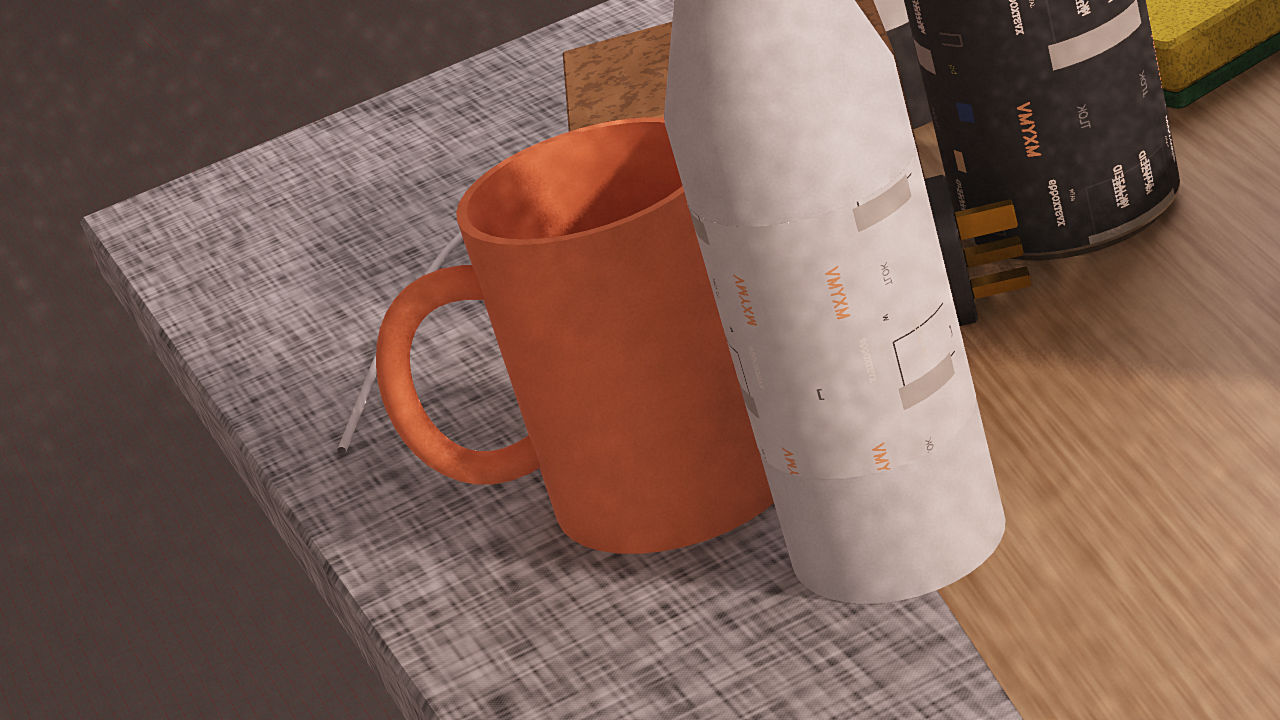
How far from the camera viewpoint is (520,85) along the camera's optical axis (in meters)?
1.110

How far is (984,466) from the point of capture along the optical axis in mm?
702

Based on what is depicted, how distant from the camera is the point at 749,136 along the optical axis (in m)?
0.639

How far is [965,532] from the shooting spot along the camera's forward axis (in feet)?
2.288

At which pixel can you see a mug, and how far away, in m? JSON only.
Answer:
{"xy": [594, 344], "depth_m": 0.723}

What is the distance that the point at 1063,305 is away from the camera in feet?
2.678

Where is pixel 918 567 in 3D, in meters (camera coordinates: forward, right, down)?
(0.695, 0.074, 0.055)

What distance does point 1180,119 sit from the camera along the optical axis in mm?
910

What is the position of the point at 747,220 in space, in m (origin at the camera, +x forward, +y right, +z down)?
(0.652, 0.027, -0.035)

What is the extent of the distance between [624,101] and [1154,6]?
0.668 ft

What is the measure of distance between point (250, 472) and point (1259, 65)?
38.1 centimetres

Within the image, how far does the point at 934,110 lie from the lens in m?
0.844

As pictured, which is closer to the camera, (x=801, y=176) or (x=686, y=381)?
(x=801, y=176)

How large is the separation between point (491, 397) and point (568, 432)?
5.00 inches

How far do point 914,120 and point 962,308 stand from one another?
166mm

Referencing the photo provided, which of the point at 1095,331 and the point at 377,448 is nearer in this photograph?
the point at 1095,331

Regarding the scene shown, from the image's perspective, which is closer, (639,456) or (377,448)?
(639,456)

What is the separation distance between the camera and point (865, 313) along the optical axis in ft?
2.167
